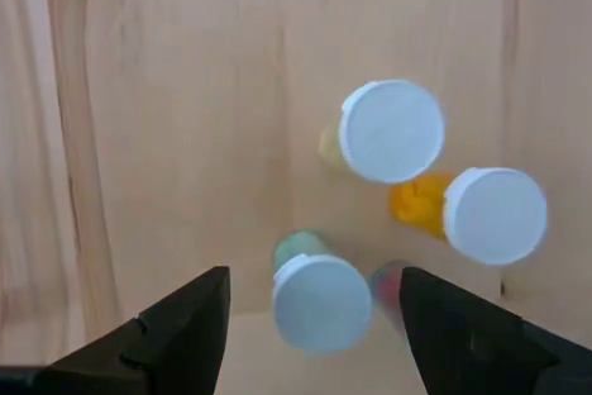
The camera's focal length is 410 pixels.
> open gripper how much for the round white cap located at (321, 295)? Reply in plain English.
About 0.028 meters across.
